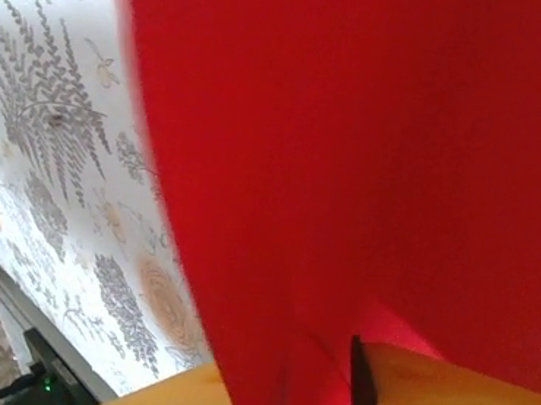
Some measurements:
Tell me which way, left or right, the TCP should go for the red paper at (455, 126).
right
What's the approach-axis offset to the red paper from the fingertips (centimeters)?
about 0.7 cm
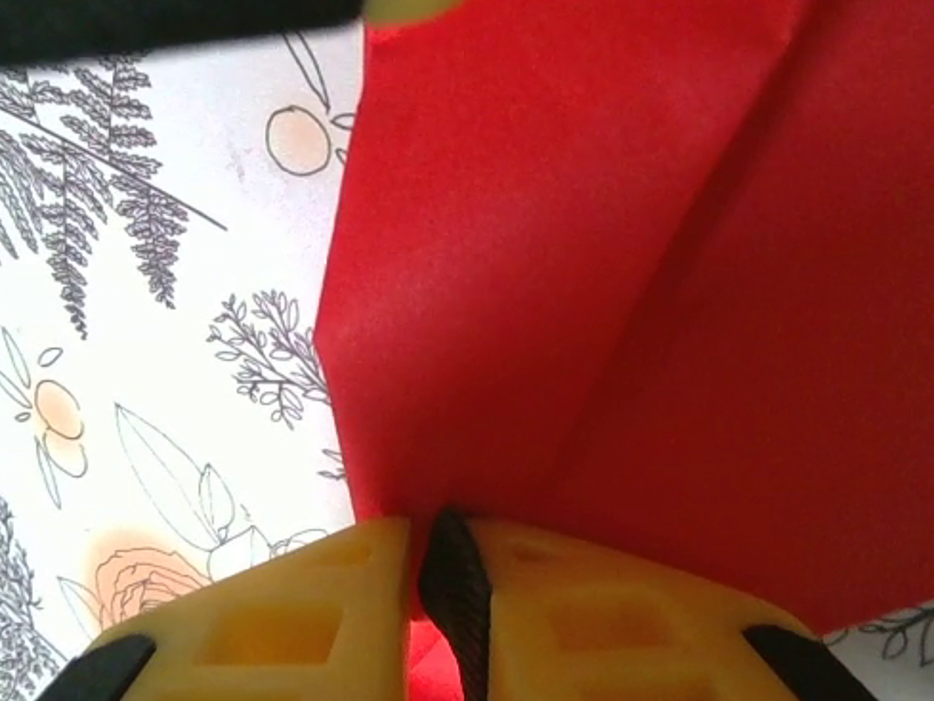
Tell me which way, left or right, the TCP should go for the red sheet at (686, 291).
right
